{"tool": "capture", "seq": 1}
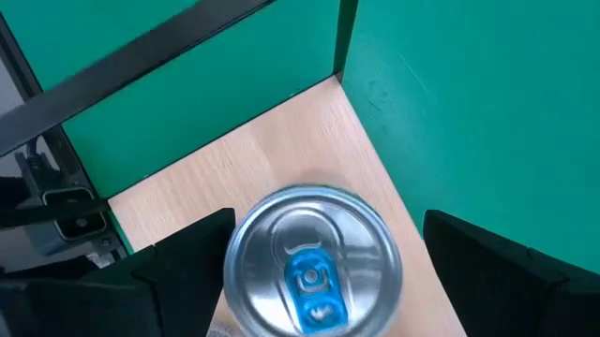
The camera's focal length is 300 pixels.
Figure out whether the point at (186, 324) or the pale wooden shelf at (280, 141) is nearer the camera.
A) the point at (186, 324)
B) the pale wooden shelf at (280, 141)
A) the point at (186, 324)
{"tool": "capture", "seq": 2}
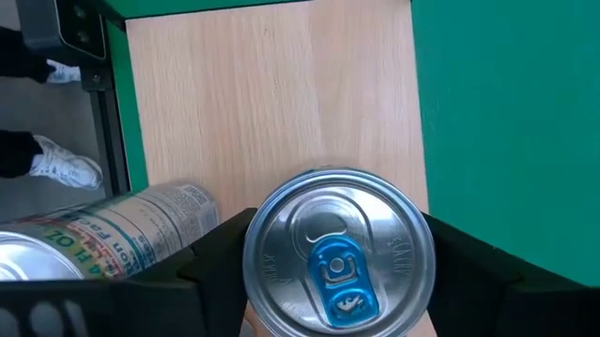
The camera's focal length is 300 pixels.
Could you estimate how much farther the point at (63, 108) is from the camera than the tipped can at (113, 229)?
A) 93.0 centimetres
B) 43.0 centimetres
A) 93.0 centimetres
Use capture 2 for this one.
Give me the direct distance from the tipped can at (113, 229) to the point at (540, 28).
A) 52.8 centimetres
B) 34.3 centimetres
B) 34.3 centimetres
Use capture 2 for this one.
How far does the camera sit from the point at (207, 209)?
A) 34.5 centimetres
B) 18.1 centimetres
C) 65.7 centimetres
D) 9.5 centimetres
B) 18.1 centimetres
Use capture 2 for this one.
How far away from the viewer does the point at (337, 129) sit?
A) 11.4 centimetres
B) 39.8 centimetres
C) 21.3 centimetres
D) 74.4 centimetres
C) 21.3 centimetres
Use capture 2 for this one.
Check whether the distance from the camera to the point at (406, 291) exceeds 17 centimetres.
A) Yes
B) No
B) No
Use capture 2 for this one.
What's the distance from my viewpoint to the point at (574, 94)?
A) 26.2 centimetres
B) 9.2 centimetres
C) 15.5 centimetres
A) 26.2 centimetres
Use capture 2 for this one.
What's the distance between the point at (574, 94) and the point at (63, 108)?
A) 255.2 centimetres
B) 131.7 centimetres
B) 131.7 centimetres
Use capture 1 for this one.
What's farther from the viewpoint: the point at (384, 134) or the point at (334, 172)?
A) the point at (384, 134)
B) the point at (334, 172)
A) the point at (384, 134)
